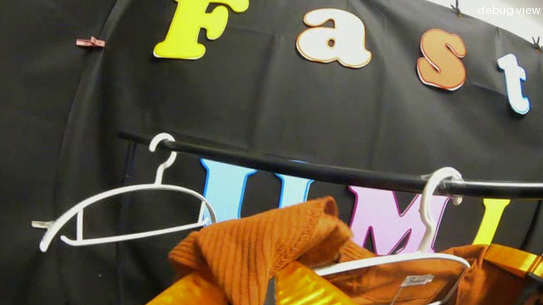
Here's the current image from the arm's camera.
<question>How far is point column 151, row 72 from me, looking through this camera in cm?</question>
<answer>75 centimeters</answer>
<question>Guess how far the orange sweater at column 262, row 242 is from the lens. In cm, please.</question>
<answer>11 centimeters</answer>
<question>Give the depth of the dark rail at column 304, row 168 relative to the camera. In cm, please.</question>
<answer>27 centimeters</answer>
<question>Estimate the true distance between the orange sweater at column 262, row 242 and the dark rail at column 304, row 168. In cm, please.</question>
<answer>16 centimeters</answer>
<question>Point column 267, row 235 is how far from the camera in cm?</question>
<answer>12 centimeters</answer>
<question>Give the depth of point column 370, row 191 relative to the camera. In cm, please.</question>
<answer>68 centimeters</answer>
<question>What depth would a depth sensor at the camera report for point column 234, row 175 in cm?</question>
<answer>70 centimeters</answer>
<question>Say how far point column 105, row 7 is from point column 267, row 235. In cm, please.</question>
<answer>115 centimeters</answer>
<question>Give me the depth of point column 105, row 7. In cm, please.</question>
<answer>75 centimeters</answer>
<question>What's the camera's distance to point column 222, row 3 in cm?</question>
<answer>77 centimeters</answer>
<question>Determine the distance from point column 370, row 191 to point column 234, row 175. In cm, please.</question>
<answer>38 centimeters</answer>
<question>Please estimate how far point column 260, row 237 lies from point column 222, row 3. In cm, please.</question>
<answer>92 centimeters</answer>
